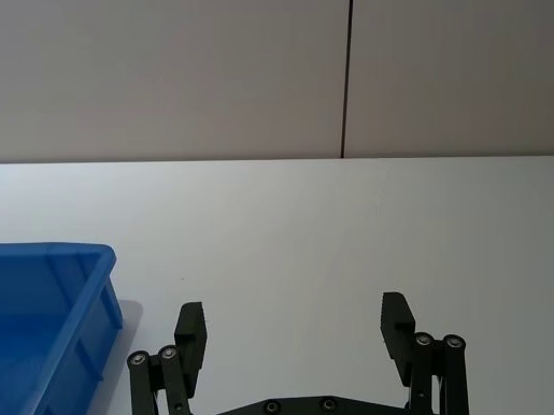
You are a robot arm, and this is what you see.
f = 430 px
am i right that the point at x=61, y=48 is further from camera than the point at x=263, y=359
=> yep
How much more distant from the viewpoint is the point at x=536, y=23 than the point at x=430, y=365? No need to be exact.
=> 31 centimetres
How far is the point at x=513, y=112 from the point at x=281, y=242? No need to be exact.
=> 34 centimetres
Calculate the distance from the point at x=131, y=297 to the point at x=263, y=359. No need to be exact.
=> 14 centimetres
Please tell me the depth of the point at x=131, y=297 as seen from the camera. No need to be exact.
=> 38 centimetres
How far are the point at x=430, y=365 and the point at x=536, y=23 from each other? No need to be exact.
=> 46 centimetres
